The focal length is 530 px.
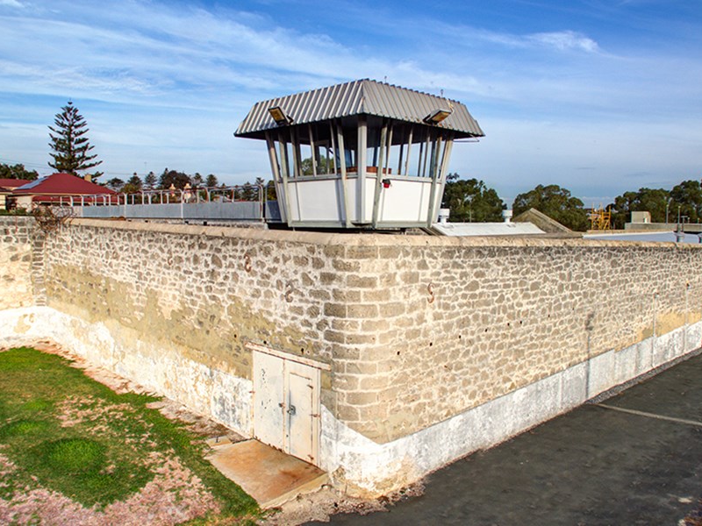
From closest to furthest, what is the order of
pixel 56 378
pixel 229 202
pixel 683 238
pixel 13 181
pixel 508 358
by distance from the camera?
pixel 508 358
pixel 56 378
pixel 229 202
pixel 683 238
pixel 13 181

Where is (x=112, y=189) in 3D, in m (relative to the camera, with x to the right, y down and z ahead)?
(-17.33, -5.34, 39.29)

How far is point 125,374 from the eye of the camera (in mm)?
12696

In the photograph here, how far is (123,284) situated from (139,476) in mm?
5645

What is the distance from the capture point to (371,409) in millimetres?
7502

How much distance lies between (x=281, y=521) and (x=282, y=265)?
361 cm

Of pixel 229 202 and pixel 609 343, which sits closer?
pixel 609 343

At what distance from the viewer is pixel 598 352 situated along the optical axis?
497 inches

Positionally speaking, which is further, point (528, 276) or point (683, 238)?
point (683, 238)

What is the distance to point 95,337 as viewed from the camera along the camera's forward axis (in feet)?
44.9

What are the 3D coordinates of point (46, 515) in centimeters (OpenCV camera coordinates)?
(-388, 324, 692)

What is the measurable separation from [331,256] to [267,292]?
165 cm

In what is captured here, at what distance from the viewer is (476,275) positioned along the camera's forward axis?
29.7 feet

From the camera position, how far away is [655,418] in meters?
11.5

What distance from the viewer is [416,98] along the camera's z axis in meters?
10.7

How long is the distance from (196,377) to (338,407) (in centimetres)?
403

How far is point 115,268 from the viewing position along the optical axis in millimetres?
12719

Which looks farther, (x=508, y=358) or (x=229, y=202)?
(x=229, y=202)

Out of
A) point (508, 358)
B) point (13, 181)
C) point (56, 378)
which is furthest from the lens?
point (13, 181)

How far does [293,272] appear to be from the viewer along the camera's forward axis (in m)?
8.16

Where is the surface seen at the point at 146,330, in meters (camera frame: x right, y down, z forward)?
(-4.50, 1.49, 11.84)

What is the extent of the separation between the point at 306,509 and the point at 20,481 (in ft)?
13.6

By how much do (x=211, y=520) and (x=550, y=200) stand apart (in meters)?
61.6
